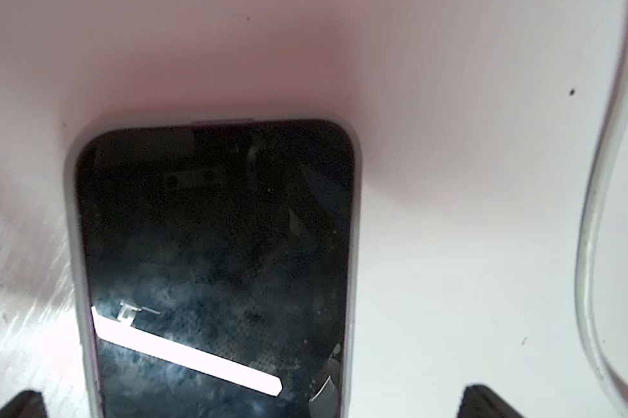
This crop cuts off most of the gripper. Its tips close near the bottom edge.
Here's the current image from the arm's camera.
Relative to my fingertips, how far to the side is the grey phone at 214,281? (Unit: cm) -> Looks like 1.0 cm left.
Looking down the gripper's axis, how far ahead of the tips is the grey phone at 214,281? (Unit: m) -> 0.026 m from the fingertips.
